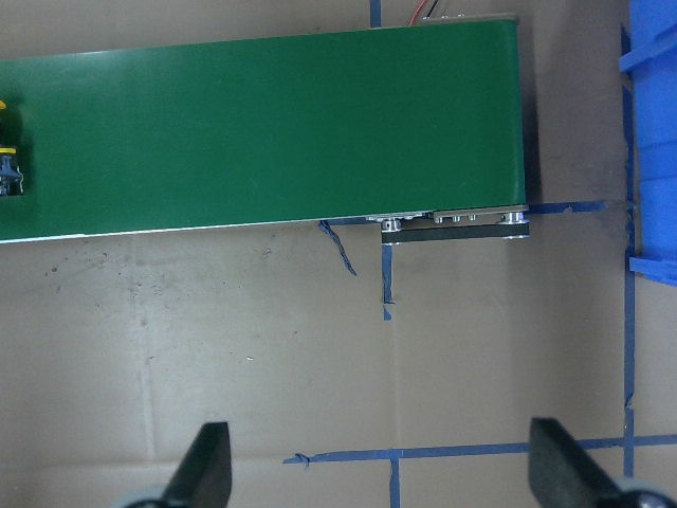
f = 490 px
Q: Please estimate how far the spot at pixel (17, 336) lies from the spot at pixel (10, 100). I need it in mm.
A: About 233 mm, straight-line.
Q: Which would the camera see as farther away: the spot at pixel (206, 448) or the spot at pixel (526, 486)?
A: The spot at pixel (526, 486) is further away.
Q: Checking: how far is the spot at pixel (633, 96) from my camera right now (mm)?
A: Looks like 470 mm.
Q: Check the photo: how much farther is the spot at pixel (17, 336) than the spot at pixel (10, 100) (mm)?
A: 85 mm farther.
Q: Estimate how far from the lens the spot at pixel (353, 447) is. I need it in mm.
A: 500 mm from the camera.
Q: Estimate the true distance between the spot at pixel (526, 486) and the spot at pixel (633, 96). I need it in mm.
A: About 400 mm apart.
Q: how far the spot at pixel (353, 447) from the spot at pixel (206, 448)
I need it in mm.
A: ~403 mm
